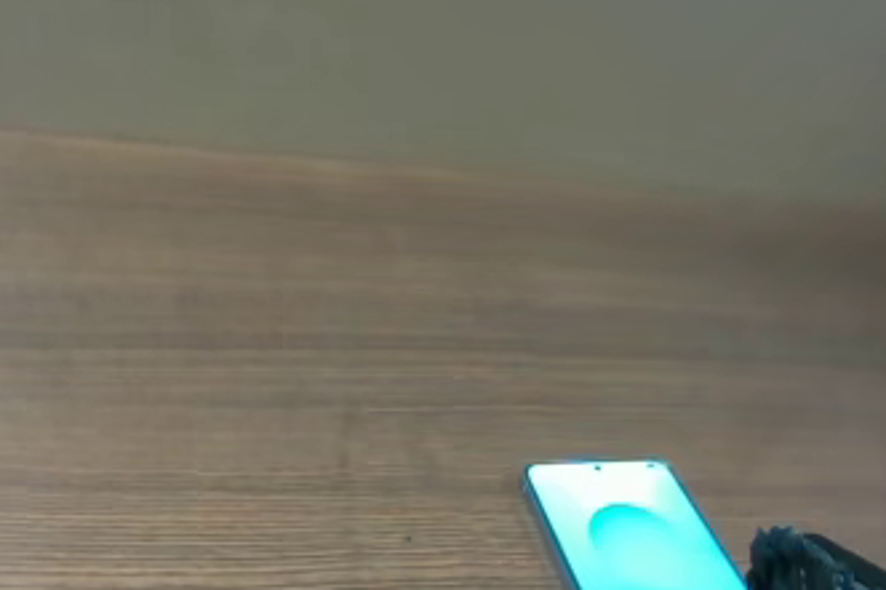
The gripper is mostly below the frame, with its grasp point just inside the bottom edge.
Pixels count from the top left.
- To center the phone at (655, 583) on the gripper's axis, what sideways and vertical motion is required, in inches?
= right: 4.2 / down: 6.8
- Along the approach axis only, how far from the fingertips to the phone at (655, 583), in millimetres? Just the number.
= 164
